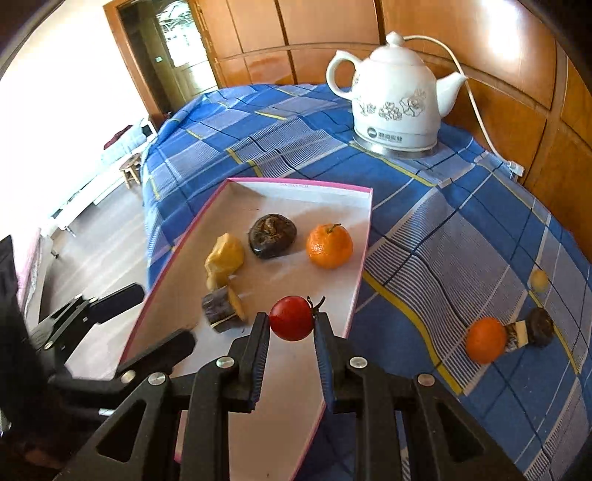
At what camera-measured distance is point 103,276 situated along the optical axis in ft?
3.471

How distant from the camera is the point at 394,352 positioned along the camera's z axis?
144 millimetres

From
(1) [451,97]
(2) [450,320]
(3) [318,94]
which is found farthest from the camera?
(3) [318,94]

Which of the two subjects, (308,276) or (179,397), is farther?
(308,276)

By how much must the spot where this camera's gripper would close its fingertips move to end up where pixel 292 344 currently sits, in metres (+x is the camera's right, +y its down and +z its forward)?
(0.000, 0.032, 0.044)

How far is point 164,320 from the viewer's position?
0.206 meters

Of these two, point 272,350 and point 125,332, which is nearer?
point 272,350

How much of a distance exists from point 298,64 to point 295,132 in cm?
44.2

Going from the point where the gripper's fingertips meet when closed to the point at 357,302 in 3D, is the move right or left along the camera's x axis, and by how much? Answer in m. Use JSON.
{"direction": "right", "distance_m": 0.055}

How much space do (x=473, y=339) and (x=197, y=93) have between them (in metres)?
4.466

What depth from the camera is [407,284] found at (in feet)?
0.562

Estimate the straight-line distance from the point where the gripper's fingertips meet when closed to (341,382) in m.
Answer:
0.061

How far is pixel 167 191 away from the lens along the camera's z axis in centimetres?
35.3

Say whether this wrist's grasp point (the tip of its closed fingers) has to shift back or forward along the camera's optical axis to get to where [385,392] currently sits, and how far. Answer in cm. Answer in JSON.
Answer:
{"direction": "back", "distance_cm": 6.9}

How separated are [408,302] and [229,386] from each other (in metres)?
0.148

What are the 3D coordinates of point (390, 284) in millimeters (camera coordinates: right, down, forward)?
(86, 23, 183)

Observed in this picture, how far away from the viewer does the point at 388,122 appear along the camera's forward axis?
0.252 meters

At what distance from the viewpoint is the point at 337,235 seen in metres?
0.185

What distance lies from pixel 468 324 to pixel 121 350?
3.784ft

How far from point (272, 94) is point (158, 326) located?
0.685 meters

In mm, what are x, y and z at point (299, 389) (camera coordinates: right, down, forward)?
(6, 99, 152)

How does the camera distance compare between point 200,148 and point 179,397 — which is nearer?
point 179,397

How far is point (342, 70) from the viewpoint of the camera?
1.465 ft

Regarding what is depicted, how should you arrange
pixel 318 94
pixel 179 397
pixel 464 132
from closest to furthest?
pixel 179 397 → pixel 464 132 → pixel 318 94

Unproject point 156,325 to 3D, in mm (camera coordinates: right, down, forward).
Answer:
(-141, 71, 201)

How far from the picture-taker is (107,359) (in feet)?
2.388

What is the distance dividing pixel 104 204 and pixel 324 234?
2.369m
